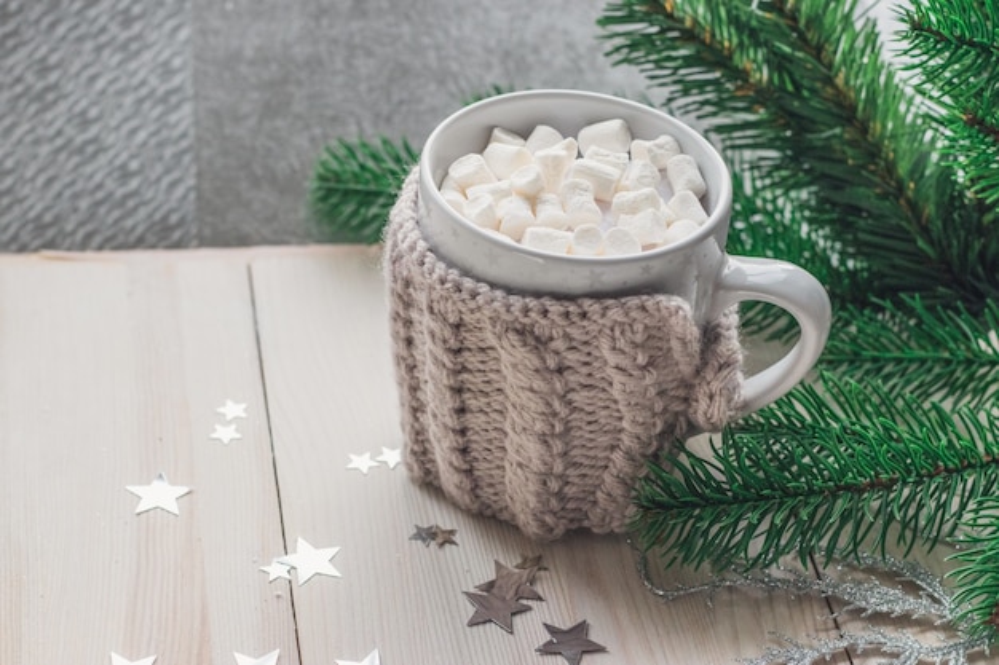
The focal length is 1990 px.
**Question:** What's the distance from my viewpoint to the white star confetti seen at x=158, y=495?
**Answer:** 22.8 in

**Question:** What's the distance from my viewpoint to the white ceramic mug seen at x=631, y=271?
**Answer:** 20.2 in

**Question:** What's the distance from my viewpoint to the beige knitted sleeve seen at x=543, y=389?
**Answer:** 20.8 in

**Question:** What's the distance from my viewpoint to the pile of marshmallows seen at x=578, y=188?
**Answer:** 21.0 in

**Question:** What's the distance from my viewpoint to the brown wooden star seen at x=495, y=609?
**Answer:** 21.9 in

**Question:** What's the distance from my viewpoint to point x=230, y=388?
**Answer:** 24.4 in

